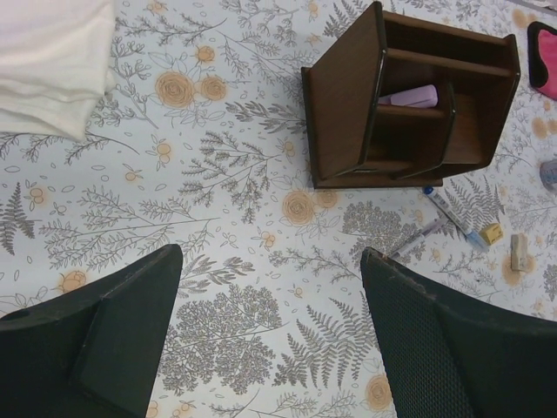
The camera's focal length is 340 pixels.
- Operator check: the organizer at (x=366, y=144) left or right of TCP?
- Right.
- how far in front of the tool tip is the organizer, along the approach
Use m.
- 0.167 meters.
